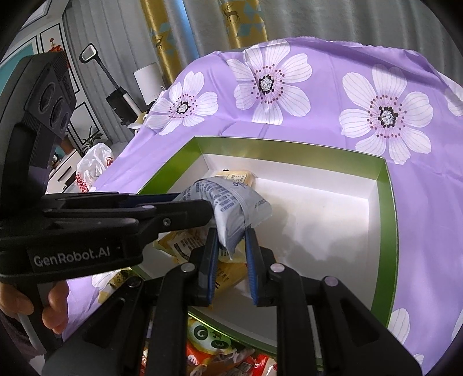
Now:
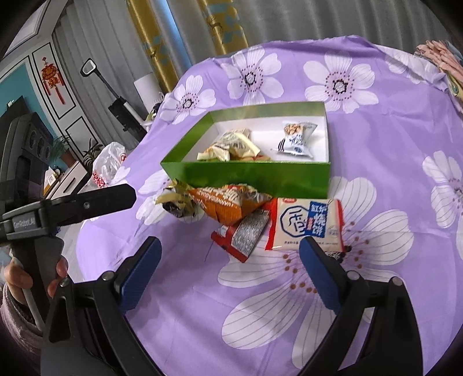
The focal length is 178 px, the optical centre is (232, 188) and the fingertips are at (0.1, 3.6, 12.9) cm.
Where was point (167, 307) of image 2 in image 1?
out of view
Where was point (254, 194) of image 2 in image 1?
[230, 355]
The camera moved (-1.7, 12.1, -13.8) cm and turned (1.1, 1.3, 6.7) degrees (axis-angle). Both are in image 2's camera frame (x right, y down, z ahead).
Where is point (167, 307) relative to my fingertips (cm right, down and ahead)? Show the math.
Same point in image 1: out of view, so can't triangulate
Estimated depth ≈ 17.3 cm
Right of the camera ≈ -8.0 cm
Down from the camera ≈ 14.7 cm
Offset = (right, down, depth) - fingertips = (-8.0, 14.7, 17.3) - (0.1, 3.6, 12.9) = (-8.1, 11.1, 4.4) cm
Between the fingers? no
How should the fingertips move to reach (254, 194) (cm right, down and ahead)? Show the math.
Same point in image 1: (230, 355)
Lens distortion: too large to triangulate
Estimated depth ≈ 22.6 cm
Right of the camera = (x - centre x) * depth / focal length = (254 - 232) * 22.6 / 178 = 2.8 cm
Down from the camera = (y - centre y) * depth / focal length = (194 - 188) * 22.6 / 178 = 0.8 cm
Offset = (right, down, depth) - fingertips = (2.8, 0.8, 22.6) - (0.1, 3.6, 12.9) = (2.7, -2.8, 9.7) cm
Between the fingers? no
